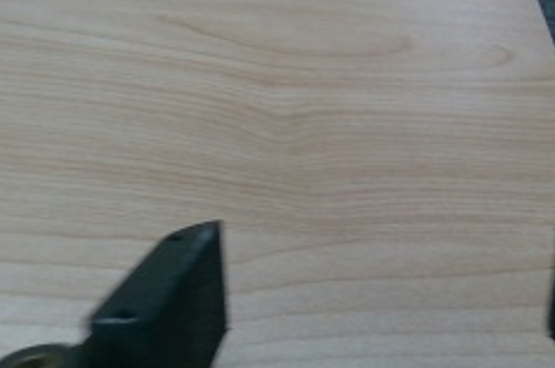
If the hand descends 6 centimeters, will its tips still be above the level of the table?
Nope.
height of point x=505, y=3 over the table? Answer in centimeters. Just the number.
0.0
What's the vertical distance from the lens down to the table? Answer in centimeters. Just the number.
13.1
